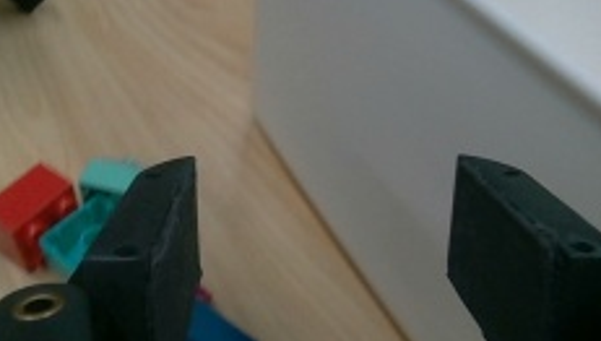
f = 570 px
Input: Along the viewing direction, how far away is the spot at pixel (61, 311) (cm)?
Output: 6.4 centimetres
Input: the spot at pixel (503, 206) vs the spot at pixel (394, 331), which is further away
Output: the spot at pixel (394, 331)
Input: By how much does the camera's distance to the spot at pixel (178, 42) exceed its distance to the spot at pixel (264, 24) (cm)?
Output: 9.9 centimetres
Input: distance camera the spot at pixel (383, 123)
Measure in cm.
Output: 18.7 centimetres
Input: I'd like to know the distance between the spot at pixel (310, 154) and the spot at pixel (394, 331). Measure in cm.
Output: 8.2 centimetres
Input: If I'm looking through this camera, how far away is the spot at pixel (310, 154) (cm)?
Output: 24.8 centimetres
